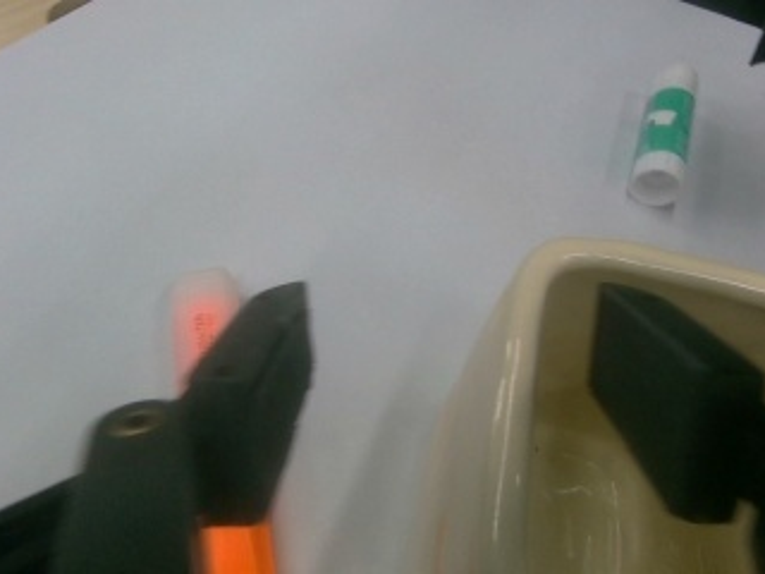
The horizontal direction the orange highlighter at 213,314 must move in the image to reach the green-and-white glue stick at 661,159 is right.
The way the green-and-white glue stick at 661,159 must go, vertically in the frame, to land at the orange highlighter at 213,314 is down.
